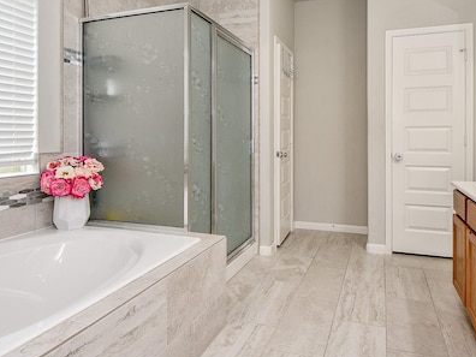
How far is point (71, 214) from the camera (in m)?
1.93
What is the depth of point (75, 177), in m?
1.89
